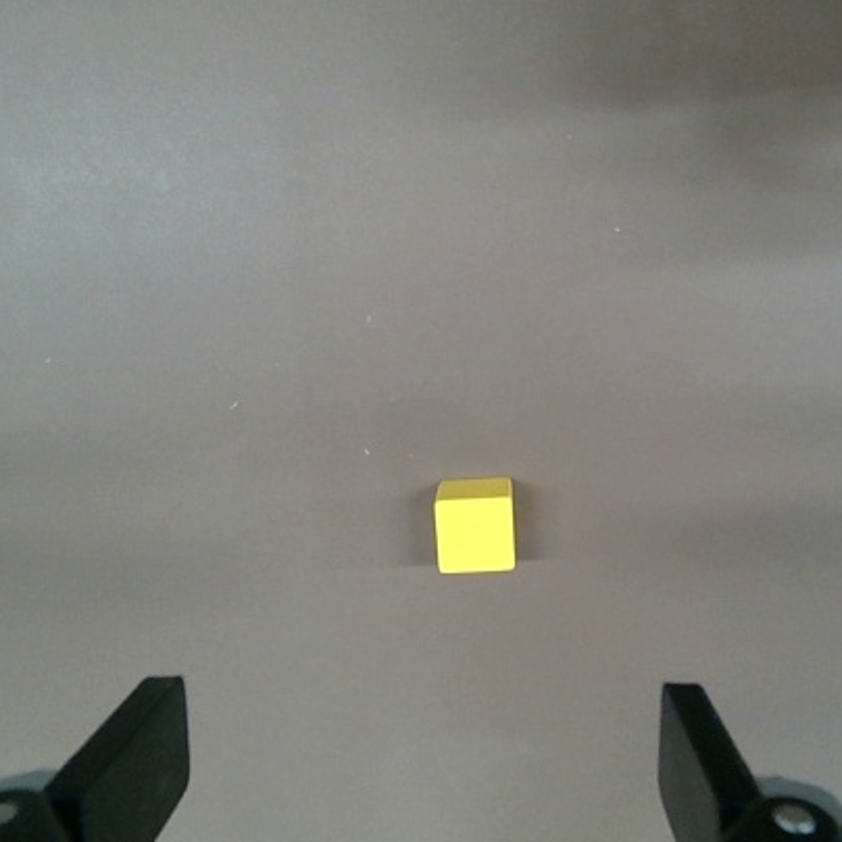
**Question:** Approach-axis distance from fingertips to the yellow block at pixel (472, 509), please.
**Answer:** Approximately 336 mm

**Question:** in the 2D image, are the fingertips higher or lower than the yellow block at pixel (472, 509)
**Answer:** Lower

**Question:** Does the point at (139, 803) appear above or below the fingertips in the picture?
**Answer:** Below

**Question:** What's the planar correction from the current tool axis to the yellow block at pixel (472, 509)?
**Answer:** 6 mm to the right, then 41 mm down

